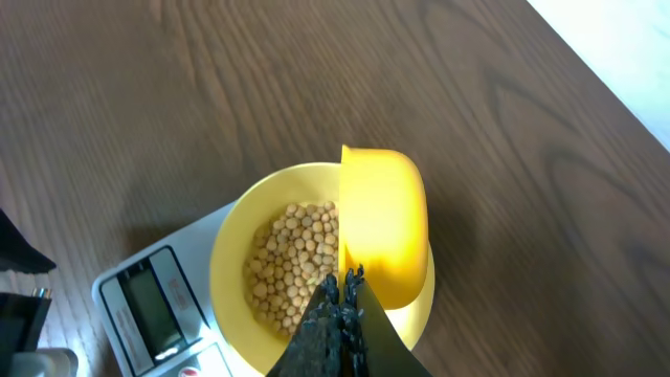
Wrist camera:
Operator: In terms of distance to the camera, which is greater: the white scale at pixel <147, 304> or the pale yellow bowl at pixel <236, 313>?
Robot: The white scale.
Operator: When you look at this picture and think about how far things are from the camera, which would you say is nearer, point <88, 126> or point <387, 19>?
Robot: Point <88, 126>.
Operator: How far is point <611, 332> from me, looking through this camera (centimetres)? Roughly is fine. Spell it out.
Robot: Twenty-seven centimetres.
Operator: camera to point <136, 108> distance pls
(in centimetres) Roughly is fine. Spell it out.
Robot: Twenty-nine centimetres.
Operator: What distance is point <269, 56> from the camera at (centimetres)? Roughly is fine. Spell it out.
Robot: Thirty-two centimetres.
